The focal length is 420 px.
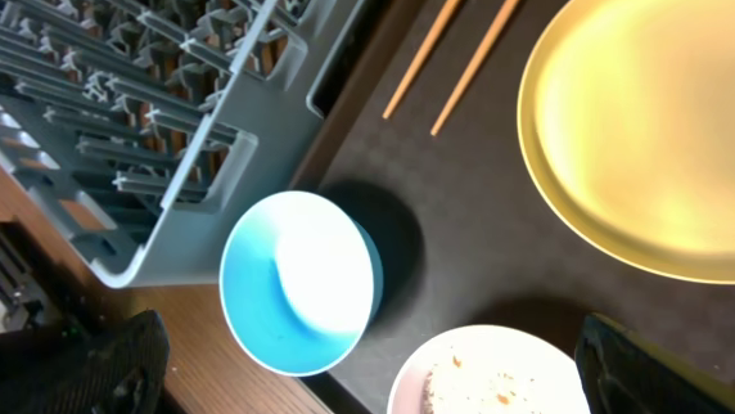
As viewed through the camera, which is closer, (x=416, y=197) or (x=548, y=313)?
(x=548, y=313)

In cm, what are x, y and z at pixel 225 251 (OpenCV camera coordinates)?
(-10.1, 3.1, 29.7)

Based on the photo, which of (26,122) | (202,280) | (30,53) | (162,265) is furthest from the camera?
(30,53)

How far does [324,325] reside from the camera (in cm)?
30.8

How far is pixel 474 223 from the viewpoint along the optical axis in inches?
10.86

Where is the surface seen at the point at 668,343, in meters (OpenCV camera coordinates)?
(0.166, 0.075, 0.229)

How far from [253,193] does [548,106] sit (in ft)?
0.686

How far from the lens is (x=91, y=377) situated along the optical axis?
71 millimetres

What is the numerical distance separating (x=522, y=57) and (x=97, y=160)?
39.4 centimetres

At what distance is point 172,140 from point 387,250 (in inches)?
9.05

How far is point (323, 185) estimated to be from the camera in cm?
32.3

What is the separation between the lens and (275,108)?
280 mm

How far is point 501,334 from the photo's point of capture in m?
0.226

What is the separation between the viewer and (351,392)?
0.989 feet

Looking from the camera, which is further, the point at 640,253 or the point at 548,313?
the point at 548,313

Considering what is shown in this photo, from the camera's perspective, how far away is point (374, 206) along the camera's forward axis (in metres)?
0.305

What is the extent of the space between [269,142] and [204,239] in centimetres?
8.2

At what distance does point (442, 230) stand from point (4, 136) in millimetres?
385

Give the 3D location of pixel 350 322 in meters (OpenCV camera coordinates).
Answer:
(-0.012, 0.080, 0.293)

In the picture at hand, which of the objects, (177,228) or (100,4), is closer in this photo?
(177,228)

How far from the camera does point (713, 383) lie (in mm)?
66

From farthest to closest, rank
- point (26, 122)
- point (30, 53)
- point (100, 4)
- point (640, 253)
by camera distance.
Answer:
point (30, 53)
point (100, 4)
point (26, 122)
point (640, 253)

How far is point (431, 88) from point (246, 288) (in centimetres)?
19.9
